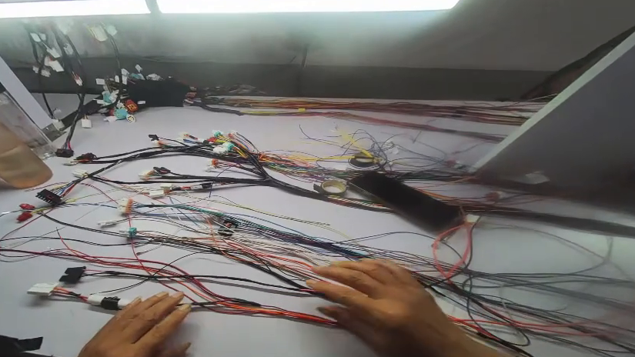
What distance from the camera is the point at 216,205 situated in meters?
0.378

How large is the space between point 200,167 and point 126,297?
339mm

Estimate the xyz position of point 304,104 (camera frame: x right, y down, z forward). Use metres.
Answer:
(-0.052, -0.297, 0.833)

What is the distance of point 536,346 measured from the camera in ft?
0.997

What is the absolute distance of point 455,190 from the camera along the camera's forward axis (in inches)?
21.23

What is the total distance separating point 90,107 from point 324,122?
0.711 meters

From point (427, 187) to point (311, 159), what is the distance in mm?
217

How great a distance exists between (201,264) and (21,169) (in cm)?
42.3

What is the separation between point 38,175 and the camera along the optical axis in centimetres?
33.5

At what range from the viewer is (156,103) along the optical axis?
692mm

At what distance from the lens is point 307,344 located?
0.782 feet

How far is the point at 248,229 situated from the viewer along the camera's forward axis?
0.349m

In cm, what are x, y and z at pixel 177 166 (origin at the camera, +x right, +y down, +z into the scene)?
(-28.0, -3.8, 45.1)

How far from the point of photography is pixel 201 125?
0.616 meters

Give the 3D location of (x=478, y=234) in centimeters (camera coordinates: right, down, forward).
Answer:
(23.6, 12.1, 46.7)

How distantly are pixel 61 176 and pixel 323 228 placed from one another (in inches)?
20.62

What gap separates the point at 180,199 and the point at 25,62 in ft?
1.990

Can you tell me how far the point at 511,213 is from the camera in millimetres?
517
